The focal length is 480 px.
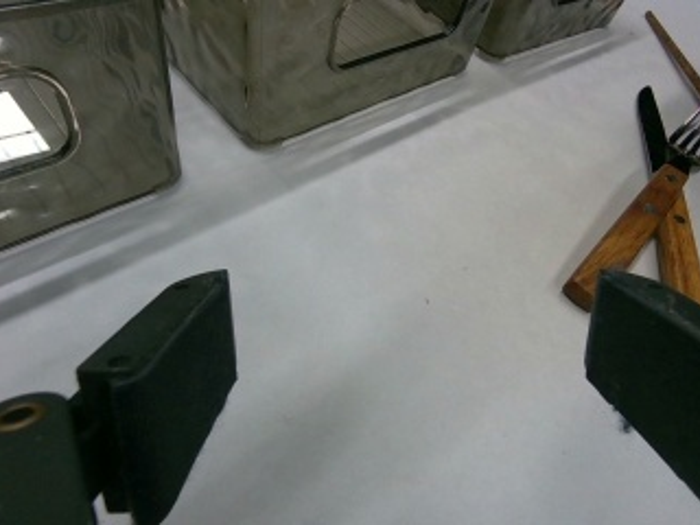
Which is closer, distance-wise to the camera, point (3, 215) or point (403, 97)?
point (3, 215)

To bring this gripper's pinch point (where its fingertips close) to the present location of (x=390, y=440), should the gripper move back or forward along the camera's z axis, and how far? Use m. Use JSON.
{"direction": "forward", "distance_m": 0.033}

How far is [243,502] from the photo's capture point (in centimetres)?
13.0

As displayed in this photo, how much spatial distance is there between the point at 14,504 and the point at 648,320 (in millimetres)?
89

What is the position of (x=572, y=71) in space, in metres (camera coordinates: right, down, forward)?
(0.147, -0.127, 0.305)

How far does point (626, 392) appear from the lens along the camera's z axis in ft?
0.27

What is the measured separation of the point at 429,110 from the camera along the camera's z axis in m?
0.25

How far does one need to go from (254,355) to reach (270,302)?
0.02 m

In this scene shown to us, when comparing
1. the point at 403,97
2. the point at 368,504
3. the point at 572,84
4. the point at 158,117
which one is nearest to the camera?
the point at 368,504

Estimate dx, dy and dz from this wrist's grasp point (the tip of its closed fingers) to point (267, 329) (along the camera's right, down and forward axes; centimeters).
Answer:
(-4.3, 1.5, 4.9)

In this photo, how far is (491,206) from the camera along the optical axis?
0.22 meters

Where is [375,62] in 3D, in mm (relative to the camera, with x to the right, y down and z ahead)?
(12, -91, 214)

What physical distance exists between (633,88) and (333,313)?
27.3 centimetres

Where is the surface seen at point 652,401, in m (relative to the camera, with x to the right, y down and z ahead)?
(0.051, 0.024, 0.077)

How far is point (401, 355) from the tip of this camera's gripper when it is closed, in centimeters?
5.7

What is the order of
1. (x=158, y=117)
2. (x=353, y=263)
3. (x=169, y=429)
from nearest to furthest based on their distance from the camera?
1. (x=169, y=429)
2. (x=158, y=117)
3. (x=353, y=263)

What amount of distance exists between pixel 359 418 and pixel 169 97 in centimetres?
12.3

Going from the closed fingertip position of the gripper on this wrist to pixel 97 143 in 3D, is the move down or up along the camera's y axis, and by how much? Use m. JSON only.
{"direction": "up", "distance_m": 0.046}

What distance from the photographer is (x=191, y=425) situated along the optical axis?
8.0cm

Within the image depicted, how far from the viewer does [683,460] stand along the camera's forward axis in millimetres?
72

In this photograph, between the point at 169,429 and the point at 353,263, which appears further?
the point at 353,263

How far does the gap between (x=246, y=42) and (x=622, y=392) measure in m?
0.16

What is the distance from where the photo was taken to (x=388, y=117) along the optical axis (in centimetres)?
24.1

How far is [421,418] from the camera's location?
0.15 meters

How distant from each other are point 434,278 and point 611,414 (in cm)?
8.0

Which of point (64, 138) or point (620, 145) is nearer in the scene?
point (64, 138)

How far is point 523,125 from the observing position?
25.8 cm
